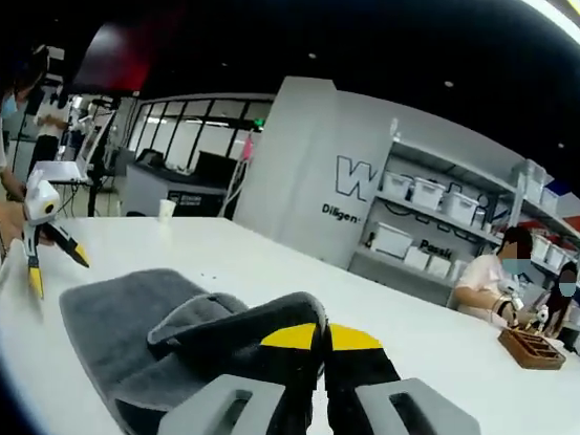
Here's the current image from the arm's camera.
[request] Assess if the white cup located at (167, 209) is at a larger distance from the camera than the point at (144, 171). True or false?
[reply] false
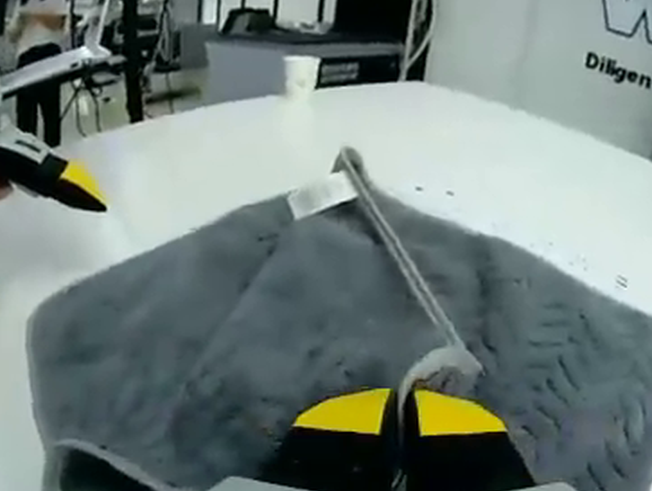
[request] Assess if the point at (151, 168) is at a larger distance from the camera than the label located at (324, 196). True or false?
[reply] true
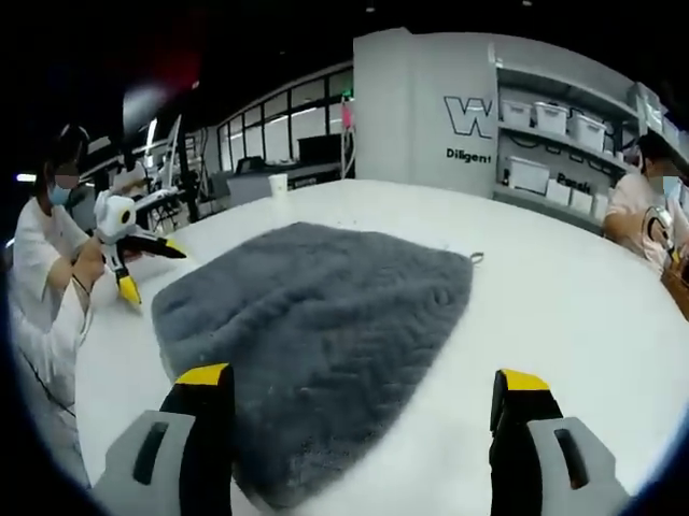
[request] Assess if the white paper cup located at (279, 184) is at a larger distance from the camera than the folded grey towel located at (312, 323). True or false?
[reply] true
